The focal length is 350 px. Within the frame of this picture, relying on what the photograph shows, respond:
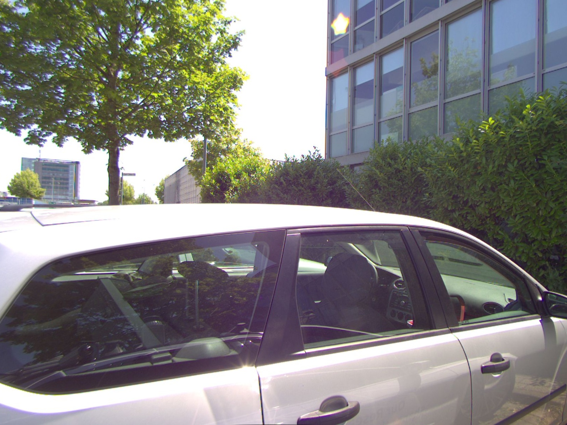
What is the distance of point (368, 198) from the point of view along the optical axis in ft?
25.2

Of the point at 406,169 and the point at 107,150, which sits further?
the point at 107,150

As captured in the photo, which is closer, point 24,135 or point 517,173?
point 517,173

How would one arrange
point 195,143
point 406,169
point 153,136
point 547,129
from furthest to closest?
point 195,143 > point 153,136 > point 406,169 > point 547,129

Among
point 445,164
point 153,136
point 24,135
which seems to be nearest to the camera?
point 445,164

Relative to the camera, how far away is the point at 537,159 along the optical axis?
456 centimetres

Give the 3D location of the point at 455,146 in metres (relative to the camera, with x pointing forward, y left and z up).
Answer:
(5.47, -2.66, 0.99)

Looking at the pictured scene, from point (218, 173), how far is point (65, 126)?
5032mm

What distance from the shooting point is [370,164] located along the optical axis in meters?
8.07

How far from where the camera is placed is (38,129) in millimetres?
9732

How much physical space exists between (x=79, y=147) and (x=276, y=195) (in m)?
6.77

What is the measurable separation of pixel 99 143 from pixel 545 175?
934cm

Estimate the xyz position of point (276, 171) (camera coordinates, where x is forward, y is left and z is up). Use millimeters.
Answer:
(9588, 187, 1085)

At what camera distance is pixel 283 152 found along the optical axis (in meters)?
10.1

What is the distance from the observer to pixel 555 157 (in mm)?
4509

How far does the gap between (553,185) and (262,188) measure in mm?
6938

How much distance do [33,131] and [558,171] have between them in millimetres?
12171

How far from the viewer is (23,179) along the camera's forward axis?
2803 inches

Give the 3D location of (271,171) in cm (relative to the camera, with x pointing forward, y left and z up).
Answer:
(988, 33, 112)

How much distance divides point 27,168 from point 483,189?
293 feet

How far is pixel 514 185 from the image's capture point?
4770 millimetres

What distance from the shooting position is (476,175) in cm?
512

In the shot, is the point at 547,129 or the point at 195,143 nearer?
the point at 547,129
